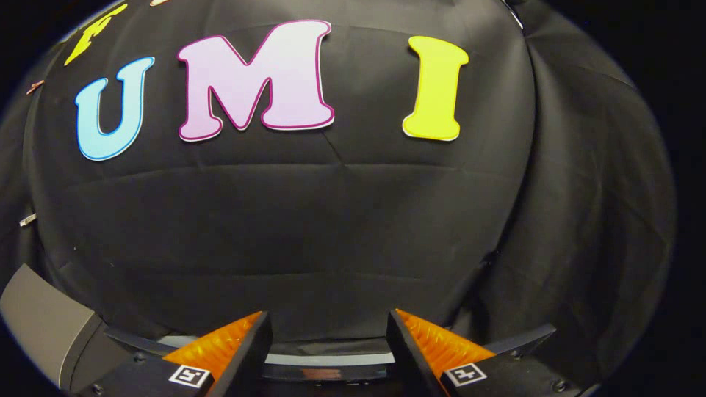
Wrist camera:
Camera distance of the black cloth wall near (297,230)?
Maybe 53.4 cm.
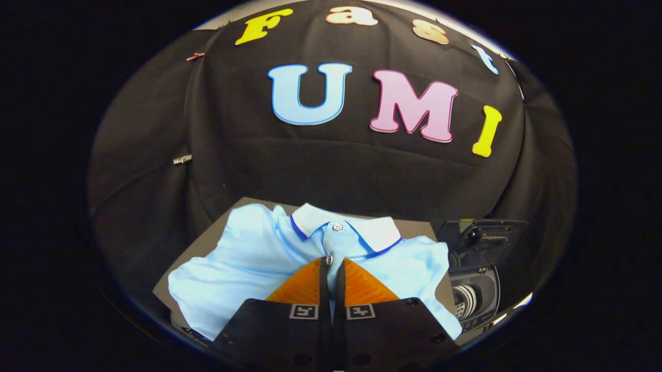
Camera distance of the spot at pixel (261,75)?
Maybe 44.6 cm.
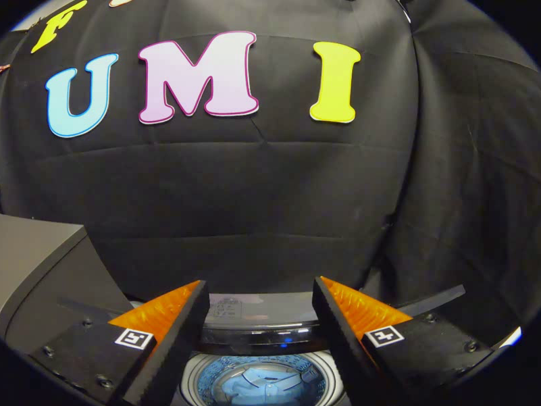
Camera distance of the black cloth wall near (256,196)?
Maybe 53.2 cm.
